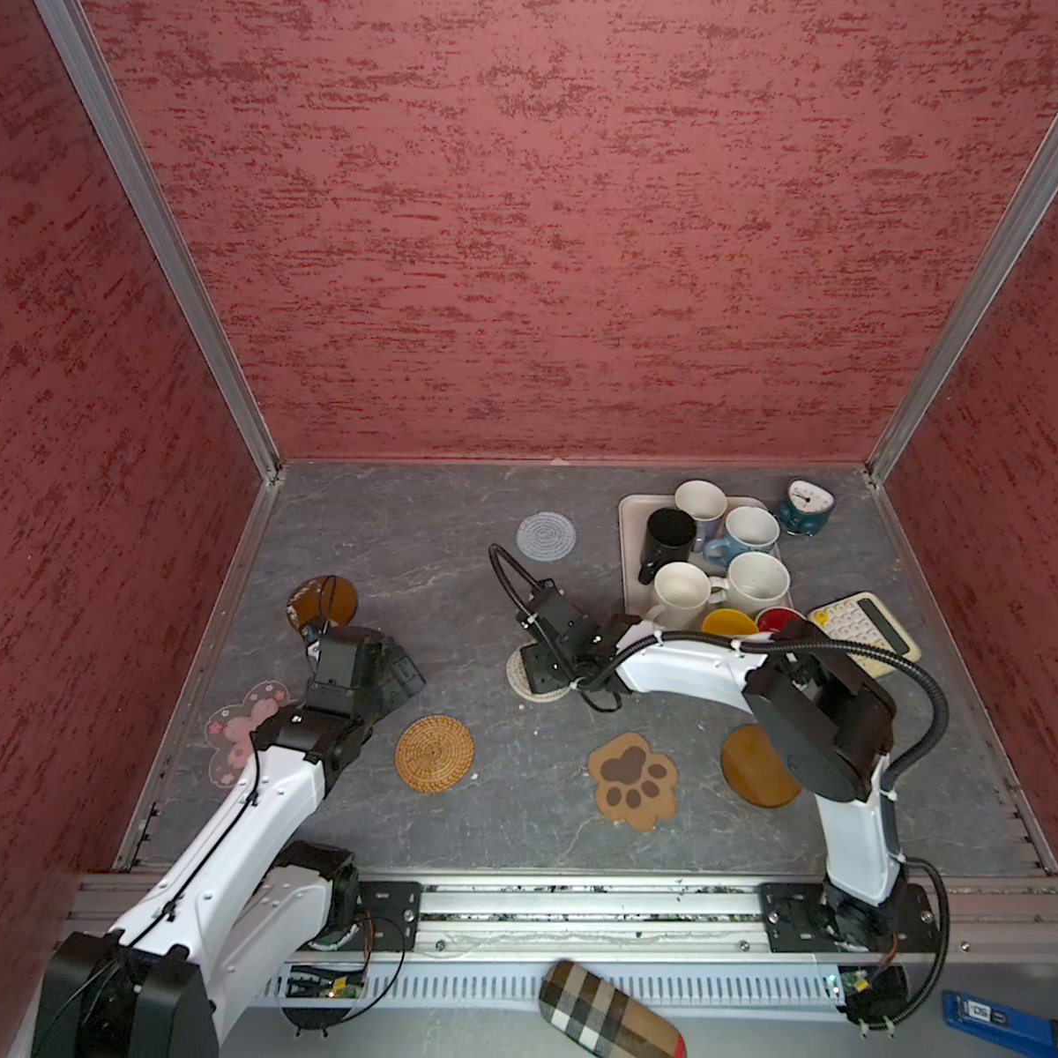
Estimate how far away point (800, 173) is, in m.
0.846
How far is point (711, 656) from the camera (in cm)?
58.5
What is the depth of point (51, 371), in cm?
72.7
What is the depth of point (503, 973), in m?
0.727
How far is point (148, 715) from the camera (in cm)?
91.9
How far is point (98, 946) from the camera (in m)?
0.412
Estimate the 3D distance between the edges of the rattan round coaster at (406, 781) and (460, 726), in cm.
9.8
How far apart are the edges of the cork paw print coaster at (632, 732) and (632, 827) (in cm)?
12.2
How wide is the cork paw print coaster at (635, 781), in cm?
10.8
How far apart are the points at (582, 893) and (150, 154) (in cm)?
110.5
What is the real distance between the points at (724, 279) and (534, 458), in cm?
48.5
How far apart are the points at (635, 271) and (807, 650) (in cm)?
63.0
